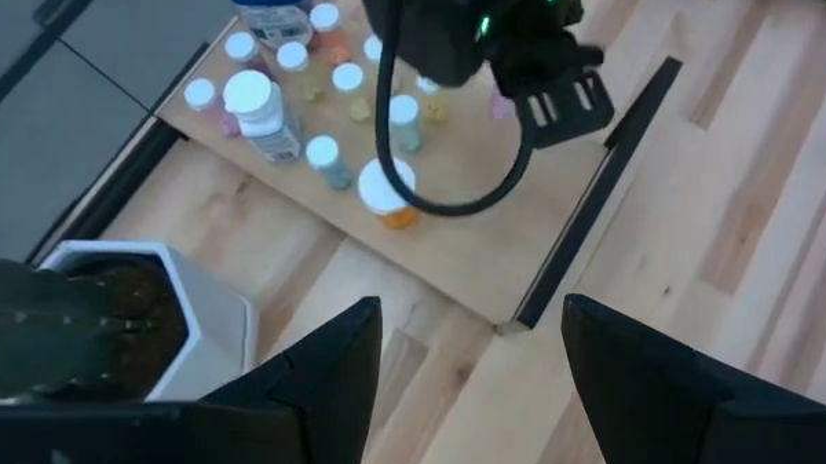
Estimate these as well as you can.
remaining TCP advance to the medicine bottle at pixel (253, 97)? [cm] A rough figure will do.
28cm forward.
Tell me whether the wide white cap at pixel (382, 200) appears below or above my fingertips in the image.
In the image, the wide white cap at pixel (382, 200) is above the fingertips.
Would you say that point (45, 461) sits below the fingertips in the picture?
Yes.
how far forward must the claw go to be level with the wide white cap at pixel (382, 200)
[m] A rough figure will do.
The wide white cap at pixel (382, 200) is 0.24m ahead.
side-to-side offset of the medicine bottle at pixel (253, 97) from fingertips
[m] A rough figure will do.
Best guess: 0.15m to the left.
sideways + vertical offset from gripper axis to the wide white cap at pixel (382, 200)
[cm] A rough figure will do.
In the gripper frame, pointing the fingers straight at the wide white cap at pixel (382, 200) calls for a shift of 5cm to the left and 4cm down.
